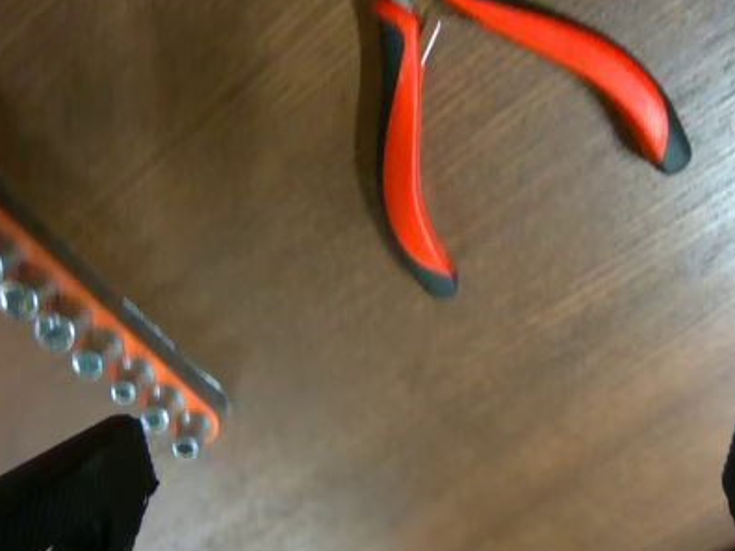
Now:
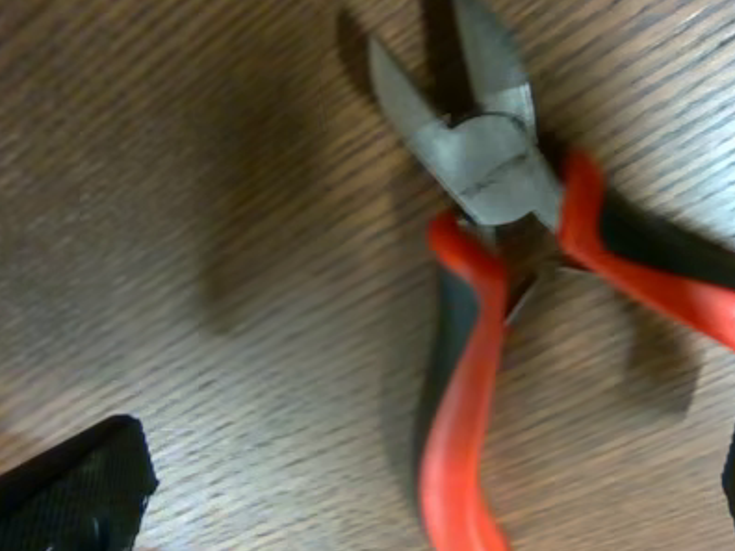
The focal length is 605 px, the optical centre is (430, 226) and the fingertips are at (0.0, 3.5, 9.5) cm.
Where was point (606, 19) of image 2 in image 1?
out of view
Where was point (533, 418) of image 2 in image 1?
[455, 153]
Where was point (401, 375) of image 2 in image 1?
[364, 107]
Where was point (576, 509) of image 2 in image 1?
[494, 229]
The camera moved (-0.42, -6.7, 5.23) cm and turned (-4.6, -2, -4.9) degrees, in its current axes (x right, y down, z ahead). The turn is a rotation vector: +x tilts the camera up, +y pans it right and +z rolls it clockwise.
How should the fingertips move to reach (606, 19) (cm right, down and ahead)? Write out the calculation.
Same point in image 1: out of view, so can't triangulate
Estimated depth ≈ 7.9 cm
Right of the camera = (x − centre x) × depth ÷ focal length = (606 − 430) × 7.9 ÷ 605 = 2.3 cm
Down from the camera = (y − centre y) × depth ÷ focal length = (19 − 226) × 7.9 ÷ 605 = -2.7 cm
From the fingertips = (right, down, depth) − fingertips = (2.3, -2.7, 7.9) − (0.0, 3.5, 9.5) = (2.3, -6.2, -1.6) cm
Between the fingers? no
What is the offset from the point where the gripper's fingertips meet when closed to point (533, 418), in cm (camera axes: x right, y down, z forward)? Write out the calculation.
Same point in image 1: (455, 153)
Lens distortion: small
Corrected for the turn = (455, 153) rotated by (4.6, 2, 4.9) degrees = (485, 106)
Parallax in y = 106 − 418 = -312 px
Pixels from centre = 106 − 226 = -120 px
Depth = (focal length × move down − pixels from centre × move ahead) ÷ parallax = (605 × (-6.7) − (-120) × 5.23) ÷ (-312) = (-4053.5 − (-627.6)) ÷ (-312) = -3425.9 ÷ (-312) = 11.0 cm
Right of the camera = (x − centre x) × depth ÷ focal length = (533 − 430) × 11.0 ÷ 605 = 1.9 cm
Down from the camera = (y − centre y) × depth ÷ focal length = (418 − 226) × 11.0 ÷ 605 = 3.5 cm
From the fingertips = (right, down, depth) − fingertips = (1.9, 3.5, 11.0) − (0.0, 3.5, 9.5) = (1.9, 0.0, 1.5) cm
Between the fingers? maybe
